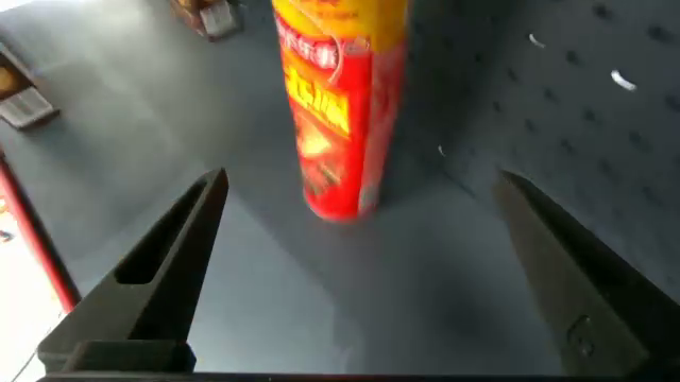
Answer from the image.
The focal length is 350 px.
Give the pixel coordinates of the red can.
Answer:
[340, 117]
